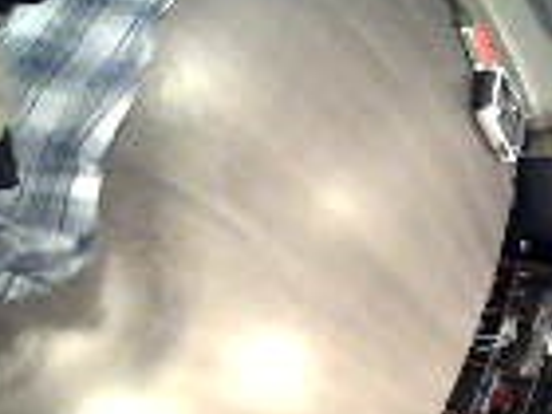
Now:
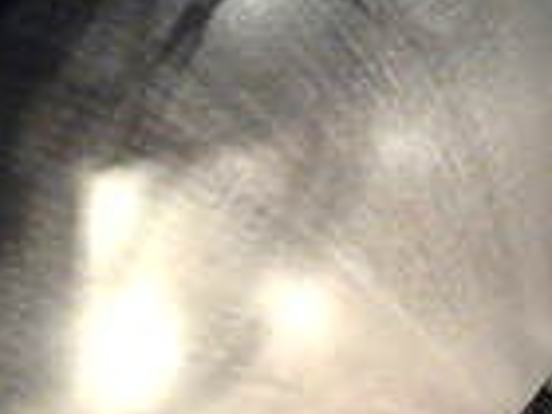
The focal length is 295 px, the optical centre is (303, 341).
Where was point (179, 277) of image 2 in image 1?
[226, 255]
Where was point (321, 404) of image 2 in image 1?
[280, 312]
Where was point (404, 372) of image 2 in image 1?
[318, 301]
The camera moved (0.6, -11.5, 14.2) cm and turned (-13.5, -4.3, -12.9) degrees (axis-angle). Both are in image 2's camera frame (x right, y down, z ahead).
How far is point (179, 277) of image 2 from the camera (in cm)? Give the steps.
Match in image 1: (226, 255)
Lens distortion: too large to triangulate
Estimated depth ≈ 6.4 cm
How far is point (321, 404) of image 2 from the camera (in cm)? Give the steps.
Match in image 1: (280, 312)
Lens distortion: small
Without the rotation = (280, 312) rotated by (13.5, 4.3, 12.9) degrees = (317, 237)
Disparity in y = 237 − 404 = -167 px
Pixels from centre = 237 − 341 = -104 px
Depth = (focal length × move down − pixels from centre × move ahead) / disparity = (295 × (-11.5) − (-104) × 14.2) / (-167) = (-3392.5 − (-1476.8)) / (-167) = -1915.7 / (-167) = 11.5 cm
